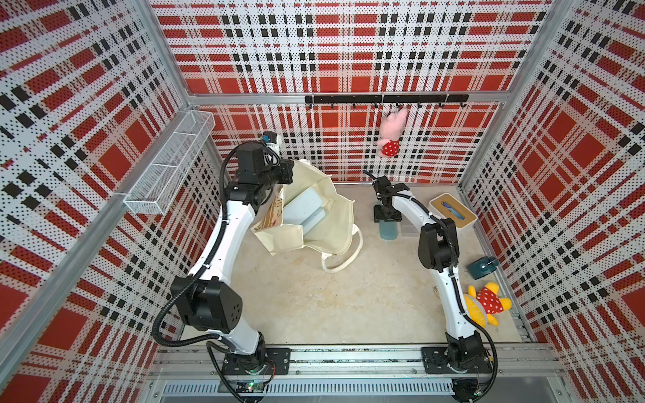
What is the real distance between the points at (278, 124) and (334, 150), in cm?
27.3
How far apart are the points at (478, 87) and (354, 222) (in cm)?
68.1
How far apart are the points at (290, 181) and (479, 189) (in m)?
0.924
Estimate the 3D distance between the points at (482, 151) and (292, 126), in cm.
83.5
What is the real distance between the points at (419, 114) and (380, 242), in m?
0.547
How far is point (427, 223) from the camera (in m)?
0.664
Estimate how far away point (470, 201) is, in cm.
122.5
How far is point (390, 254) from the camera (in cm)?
100.4
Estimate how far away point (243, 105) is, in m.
0.953
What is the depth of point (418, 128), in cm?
105.0
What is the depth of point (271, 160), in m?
0.723
